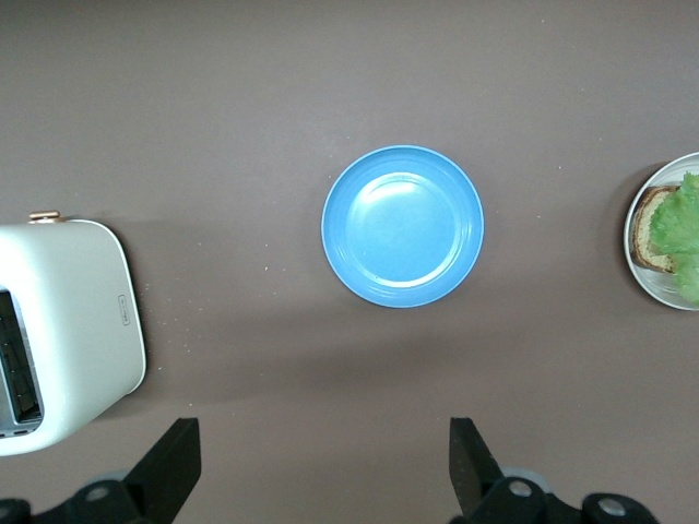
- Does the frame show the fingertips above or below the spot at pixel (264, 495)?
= above
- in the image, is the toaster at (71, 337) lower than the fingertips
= no
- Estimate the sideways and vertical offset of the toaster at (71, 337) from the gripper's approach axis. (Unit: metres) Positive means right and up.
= [-0.268, -0.030]
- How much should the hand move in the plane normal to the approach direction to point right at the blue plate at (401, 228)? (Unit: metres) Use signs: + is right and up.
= [0.070, 0.077]
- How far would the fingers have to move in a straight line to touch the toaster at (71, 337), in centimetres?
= 36.6
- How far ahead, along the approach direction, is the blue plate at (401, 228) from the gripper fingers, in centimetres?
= 37.8
